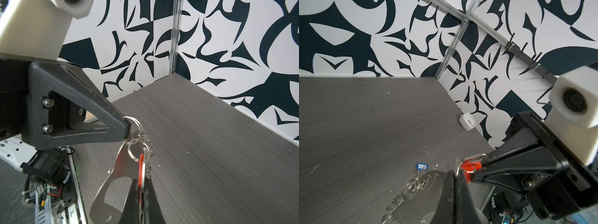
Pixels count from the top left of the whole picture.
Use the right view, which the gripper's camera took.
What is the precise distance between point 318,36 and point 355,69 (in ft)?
0.52

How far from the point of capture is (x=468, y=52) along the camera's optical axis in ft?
2.64

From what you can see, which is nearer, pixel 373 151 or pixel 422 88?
pixel 373 151

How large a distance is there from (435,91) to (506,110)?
45.3 cm

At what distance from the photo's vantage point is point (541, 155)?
12.0cm

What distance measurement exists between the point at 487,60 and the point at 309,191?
0.83 metres

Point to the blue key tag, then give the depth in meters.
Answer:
(422, 167), 0.460 meters

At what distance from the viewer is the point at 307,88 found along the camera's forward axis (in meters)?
0.45

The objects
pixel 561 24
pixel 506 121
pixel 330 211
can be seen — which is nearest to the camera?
pixel 330 211

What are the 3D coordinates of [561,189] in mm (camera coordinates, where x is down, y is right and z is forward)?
(73, 114, 123)

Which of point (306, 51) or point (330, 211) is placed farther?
point (306, 51)

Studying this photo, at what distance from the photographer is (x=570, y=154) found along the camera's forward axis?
0.396ft

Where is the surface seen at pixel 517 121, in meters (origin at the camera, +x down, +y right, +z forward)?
(0.012, 0.092, 0.163)

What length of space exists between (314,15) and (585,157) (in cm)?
69.8

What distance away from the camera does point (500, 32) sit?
0.66 m

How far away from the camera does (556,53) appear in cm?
53.3

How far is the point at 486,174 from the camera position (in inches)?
4.81

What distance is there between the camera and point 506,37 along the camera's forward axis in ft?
2.12
